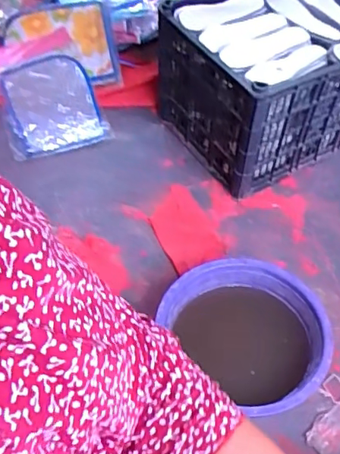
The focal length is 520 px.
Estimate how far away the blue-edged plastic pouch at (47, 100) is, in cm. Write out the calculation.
Edges: (4, 118), (94, 96)
Physical size ≈ 23.7 cm
Size in the image = √((94 − 4)² + (118 − 96)²) = 93 px
Depth = focal length × physical size / size in the image = 520 × 23.7 / 93 = 132.5 cm
